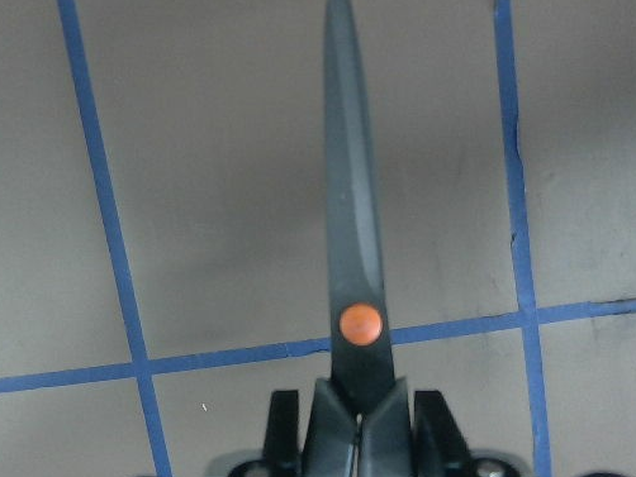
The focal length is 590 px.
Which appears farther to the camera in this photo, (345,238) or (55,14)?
(55,14)

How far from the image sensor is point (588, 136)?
1.118 feet

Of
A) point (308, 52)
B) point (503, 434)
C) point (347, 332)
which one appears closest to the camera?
point (347, 332)

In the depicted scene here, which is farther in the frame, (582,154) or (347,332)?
(582,154)

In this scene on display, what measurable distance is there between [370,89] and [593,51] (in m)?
0.127

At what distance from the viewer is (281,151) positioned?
1.136 feet

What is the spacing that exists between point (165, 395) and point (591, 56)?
12.80 inches

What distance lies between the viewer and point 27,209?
0.356 meters

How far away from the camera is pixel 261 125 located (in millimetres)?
345

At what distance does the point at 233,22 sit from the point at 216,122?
5.7 cm

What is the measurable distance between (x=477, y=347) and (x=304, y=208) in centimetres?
13.6

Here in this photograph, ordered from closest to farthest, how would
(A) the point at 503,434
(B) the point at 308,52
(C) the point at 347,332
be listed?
(C) the point at 347,332 < (B) the point at 308,52 < (A) the point at 503,434

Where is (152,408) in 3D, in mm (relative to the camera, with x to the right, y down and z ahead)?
(-106, 109, 372)

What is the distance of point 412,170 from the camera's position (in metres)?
0.345

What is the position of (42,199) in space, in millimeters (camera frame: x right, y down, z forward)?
(-167, -24, 355)

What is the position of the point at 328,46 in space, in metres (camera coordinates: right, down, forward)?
(0.003, -0.047, 0.144)

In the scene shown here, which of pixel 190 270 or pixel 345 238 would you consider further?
pixel 190 270

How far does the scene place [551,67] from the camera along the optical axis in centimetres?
33.6

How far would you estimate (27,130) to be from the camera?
1.147ft

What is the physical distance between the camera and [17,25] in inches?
13.43

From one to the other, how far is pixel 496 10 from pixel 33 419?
1.240 ft

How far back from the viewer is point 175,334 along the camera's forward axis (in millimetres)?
364

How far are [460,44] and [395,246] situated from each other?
120 millimetres
